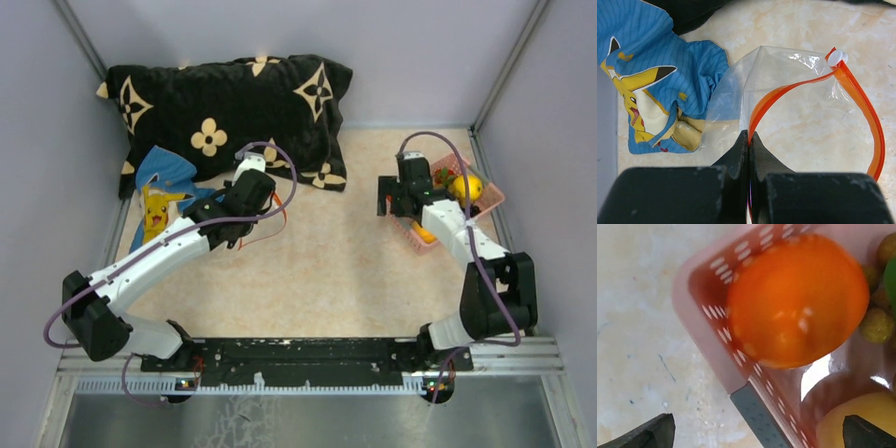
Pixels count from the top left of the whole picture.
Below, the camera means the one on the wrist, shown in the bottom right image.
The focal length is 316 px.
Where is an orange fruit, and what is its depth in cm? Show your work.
Pixel: (797, 301)
Edges: (732, 337), (860, 265)
Size in pixels = sqrt((860 - 732)^2 + (337 - 265)^2) = 147 px
Real size ≈ 7.6 cm
Depth = focal length * real size / size in pixels = 316 * 7.6 / 147 = 16.3 cm
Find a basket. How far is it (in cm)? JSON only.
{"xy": [702, 281], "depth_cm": 15.9}
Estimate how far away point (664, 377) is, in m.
0.238
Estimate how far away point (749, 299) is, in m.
0.156
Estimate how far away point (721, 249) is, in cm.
14.8
